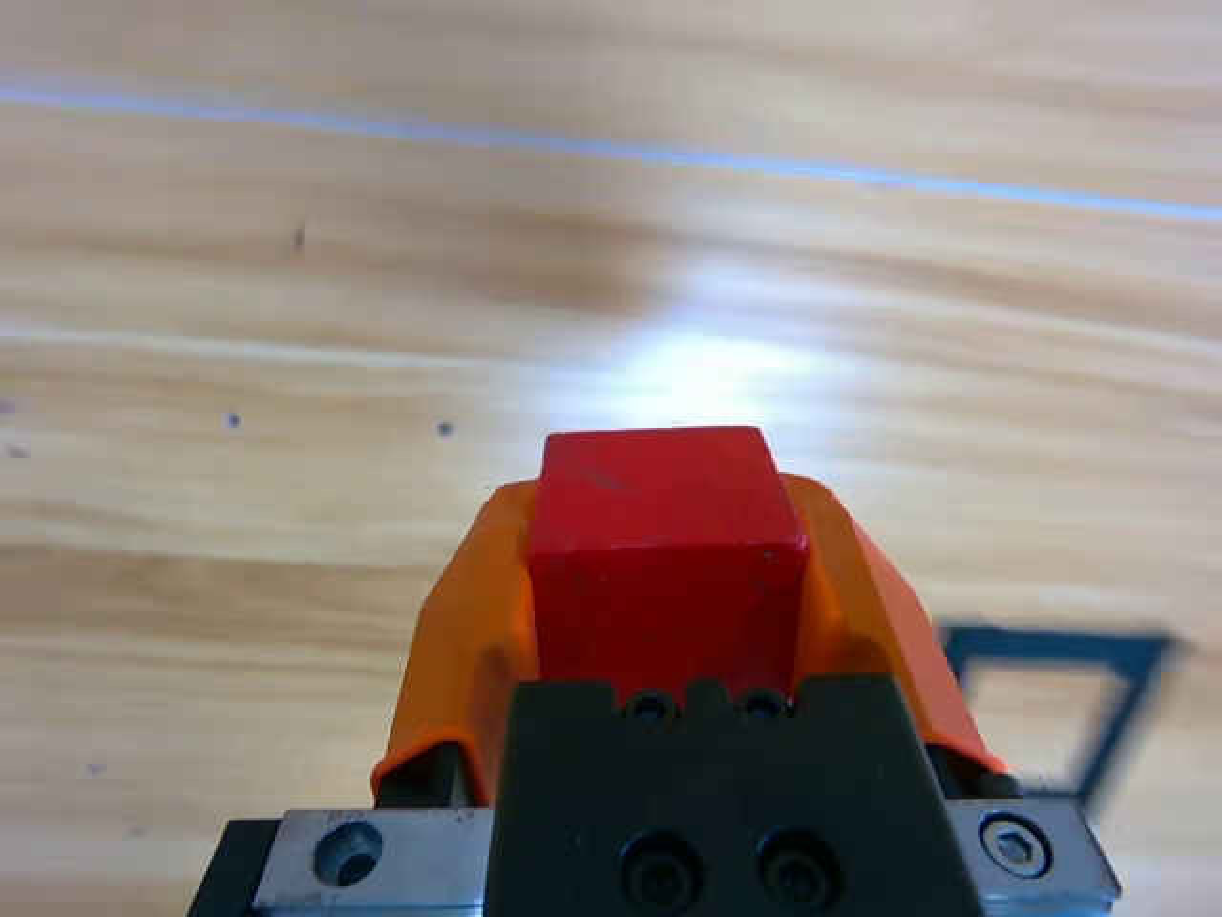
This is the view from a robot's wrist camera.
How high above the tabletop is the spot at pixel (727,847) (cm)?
Measured up from the tabletop, the spot at pixel (727,847) is at 18.9 centimeters.

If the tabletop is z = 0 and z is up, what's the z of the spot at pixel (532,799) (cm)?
Relative to the tabletop, the height of the spot at pixel (532,799) is 18.3 centimeters.

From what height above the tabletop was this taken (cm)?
The lens's height over the tabletop is 23.3 centimeters.

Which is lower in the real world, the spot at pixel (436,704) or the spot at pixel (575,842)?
Of the spot at pixel (436,704) and the spot at pixel (575,842), the spot at pixel (436,704) is lower.

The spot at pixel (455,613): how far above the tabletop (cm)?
Relative to the tabletop, the height of the spot at pixel (455,613) is 14.6 centimeters.

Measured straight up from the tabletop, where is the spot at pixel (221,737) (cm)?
Relative to the tabletop, the height of the spot at pixel (221,737) is 0.0 centimeters.

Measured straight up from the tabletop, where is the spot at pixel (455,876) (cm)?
Measured up from the tabletop, the spot at pixel (455,876) is at 18.3 centimeters.

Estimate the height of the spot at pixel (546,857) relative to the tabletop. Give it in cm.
Measured up from the tabletop, the spot at pixel (546,857) is at 18.8 centimeters.

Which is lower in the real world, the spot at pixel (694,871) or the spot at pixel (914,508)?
The one that's lower is the spot at pixel (914,508).

